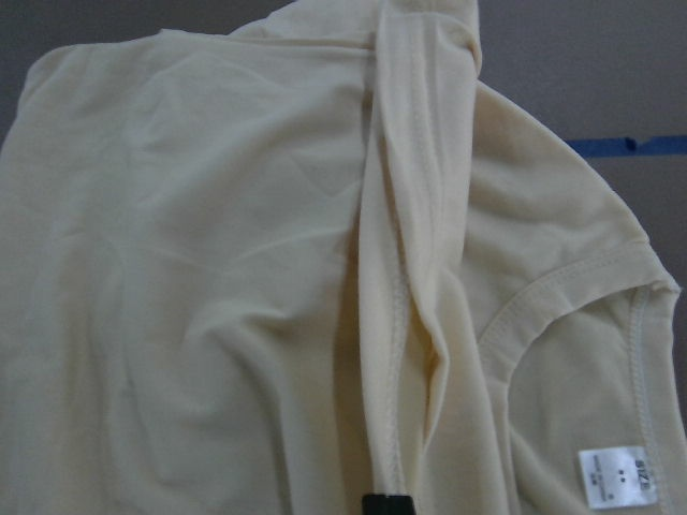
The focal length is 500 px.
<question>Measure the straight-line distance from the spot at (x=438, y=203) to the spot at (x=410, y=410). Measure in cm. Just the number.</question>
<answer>7.8</answer>
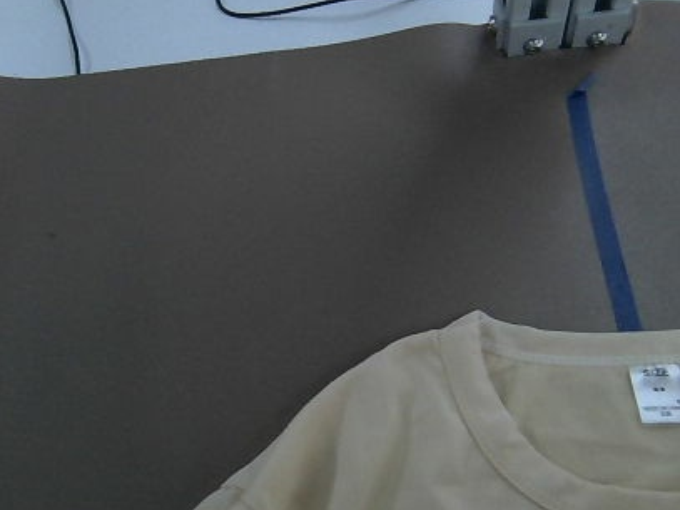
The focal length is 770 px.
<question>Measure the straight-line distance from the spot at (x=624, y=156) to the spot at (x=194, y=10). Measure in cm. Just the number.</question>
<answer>39.1</answer>
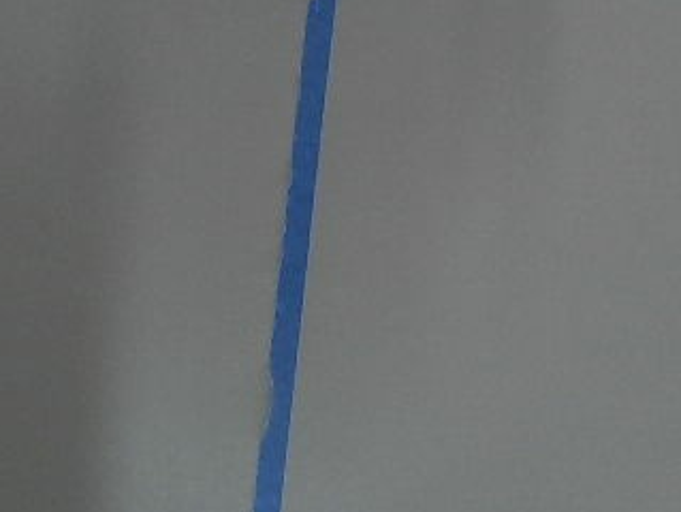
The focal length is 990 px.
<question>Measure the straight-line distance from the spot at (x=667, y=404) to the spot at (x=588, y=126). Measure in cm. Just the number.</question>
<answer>10.5</answer>
